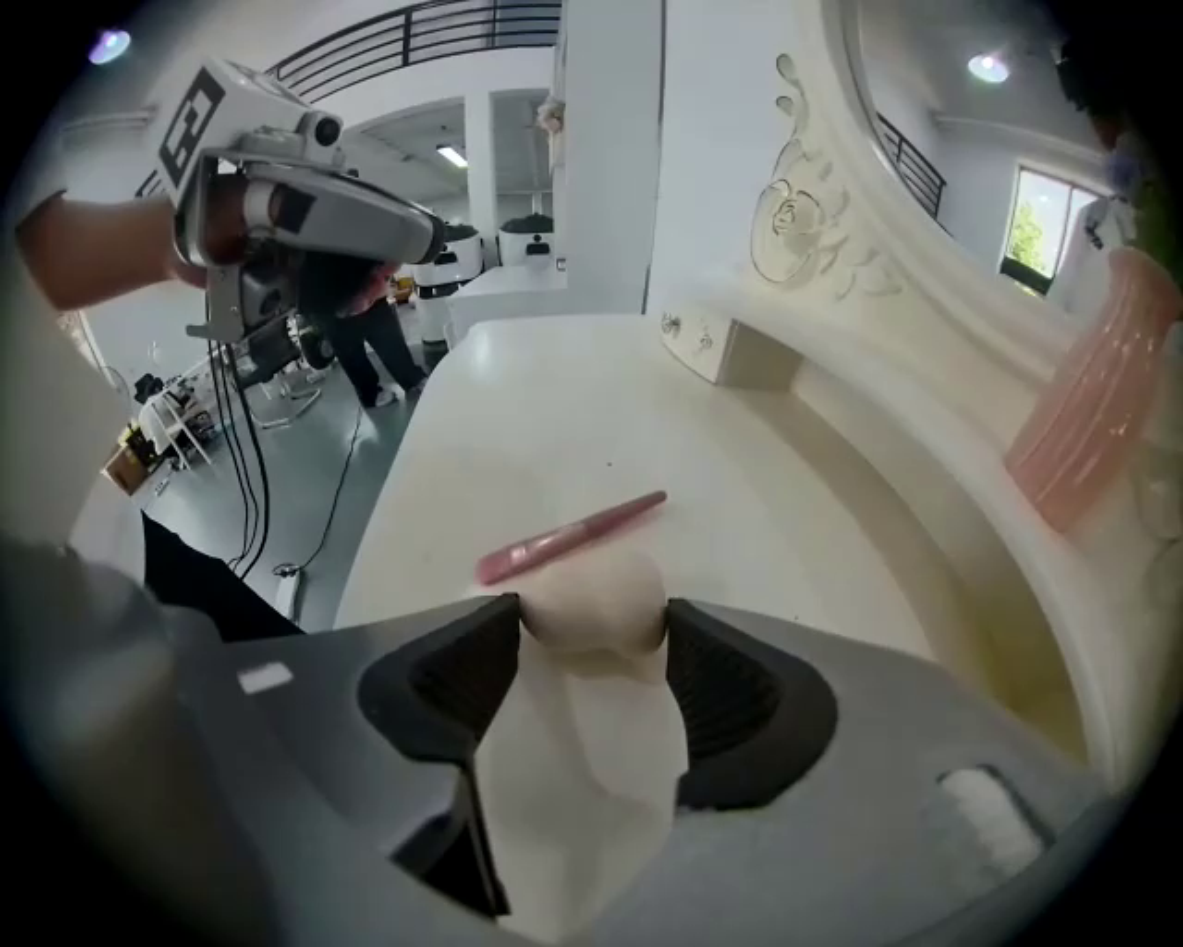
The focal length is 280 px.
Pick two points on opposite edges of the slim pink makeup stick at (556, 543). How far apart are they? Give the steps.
Actual span ~ 10.7 cm
Edge pixels: (476, 574), (657, 506)
Span in pixels = sqrt((657 - 476)**2 + (574 - 506)**2) = 193 px
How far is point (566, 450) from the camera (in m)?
0.20
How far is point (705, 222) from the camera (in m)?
0.40
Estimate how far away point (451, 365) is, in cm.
31.1
